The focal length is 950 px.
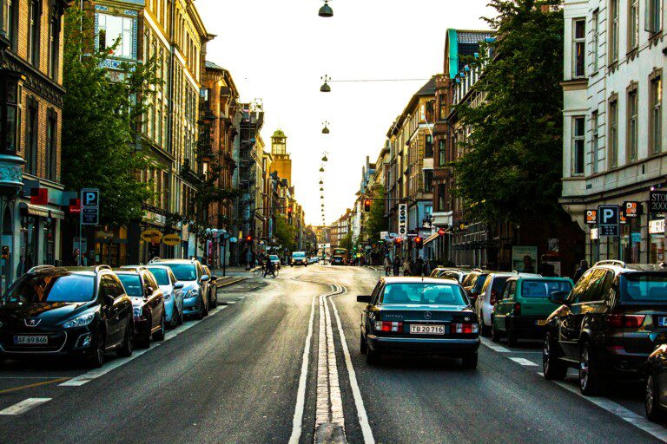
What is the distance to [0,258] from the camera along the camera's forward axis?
29.7m

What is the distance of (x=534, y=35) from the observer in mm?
37656

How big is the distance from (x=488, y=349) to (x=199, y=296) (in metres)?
10.5

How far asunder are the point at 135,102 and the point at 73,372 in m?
41.0

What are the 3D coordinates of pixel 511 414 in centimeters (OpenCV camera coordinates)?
(200, 215, 1064)

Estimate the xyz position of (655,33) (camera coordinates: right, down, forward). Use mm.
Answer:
(9226, -5416, 27281)

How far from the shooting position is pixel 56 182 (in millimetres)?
35406

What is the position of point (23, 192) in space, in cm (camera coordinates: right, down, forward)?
(-1032, -97, 3170)

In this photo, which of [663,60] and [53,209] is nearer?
[663,60]

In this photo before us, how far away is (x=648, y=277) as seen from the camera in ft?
39.0

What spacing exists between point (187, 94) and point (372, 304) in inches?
2329

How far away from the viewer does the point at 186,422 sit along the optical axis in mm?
9641

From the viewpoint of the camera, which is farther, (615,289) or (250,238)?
(250,238)

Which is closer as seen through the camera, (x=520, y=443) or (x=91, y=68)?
(x=520, y=443)

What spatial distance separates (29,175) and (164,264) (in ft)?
21.3

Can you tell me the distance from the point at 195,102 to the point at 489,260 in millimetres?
31213

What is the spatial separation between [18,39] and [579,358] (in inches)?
946

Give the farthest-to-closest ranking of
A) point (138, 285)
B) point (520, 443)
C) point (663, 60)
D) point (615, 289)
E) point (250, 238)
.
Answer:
point (250, 238) → point (663, 60) → point (138, 285) → point (615, 289) → point (520, 443)

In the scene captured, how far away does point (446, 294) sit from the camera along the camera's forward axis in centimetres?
1587

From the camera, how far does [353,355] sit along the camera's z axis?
55.4 feet

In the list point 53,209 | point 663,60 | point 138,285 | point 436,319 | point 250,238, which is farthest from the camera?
point 250,238

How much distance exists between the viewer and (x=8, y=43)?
2859cm

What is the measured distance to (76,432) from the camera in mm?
9039
